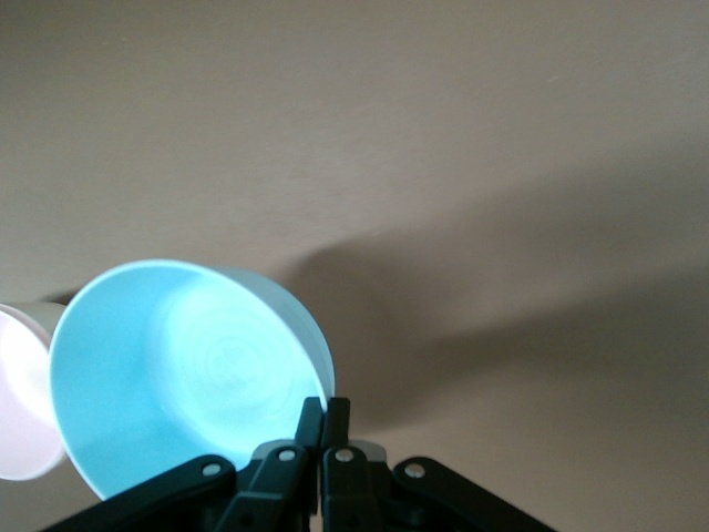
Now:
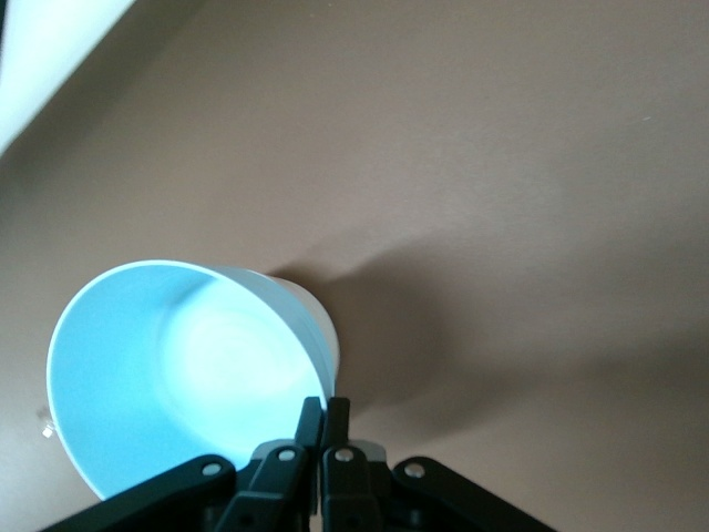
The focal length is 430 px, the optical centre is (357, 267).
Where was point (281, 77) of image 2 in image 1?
[70, 99]
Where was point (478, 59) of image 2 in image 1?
[252, 144]
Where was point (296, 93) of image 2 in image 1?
[84, 122]
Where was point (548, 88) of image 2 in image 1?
[306, 189]
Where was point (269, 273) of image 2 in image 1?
[52, 295]
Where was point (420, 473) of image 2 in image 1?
on the gripper
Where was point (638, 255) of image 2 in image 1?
[354, 346]
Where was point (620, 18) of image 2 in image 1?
[366, 146]
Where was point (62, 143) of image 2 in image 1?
out of view
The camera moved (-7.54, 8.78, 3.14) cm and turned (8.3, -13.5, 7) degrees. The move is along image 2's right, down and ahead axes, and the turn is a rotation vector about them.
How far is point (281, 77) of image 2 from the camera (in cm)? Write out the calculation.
In image 1: (70, 99)
Lens distortion: small
Corrected for the turn = (70, 99) rotated by (-8.3, 13.5, -7) degrees = (194, 207)
Shift in y = 207 - 77 = 130 px
Pixels from centre = 207 - 267 = -60 px
Depth = (focal length × move down - pixels from centre × move ahead) / shift = (430 × 8.78 - (-60) × 3.14) / 130 = (3775.4 - (-188.4)) / 130 = 3963.8 / 130 = 30.5 cm
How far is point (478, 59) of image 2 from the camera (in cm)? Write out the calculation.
In image 1: (252, 144)
Lens distortion: small
Corrected for the turn = (252, 144) rotated by (-8.3, 13.5, -7) degrees = (347, 219)
Shift in y = 219 - 59 = 160 px
Pixels from centre = 219 - 267 = -48 px
Depth = (focal length × move down - pixels from centre × move ahead) / shift = (430 × 8.78 - (-48) × 3.14) / 160 = (3775.4 - (-150.72)) / 160 = 3926.12 / 160 = 24.5 cm
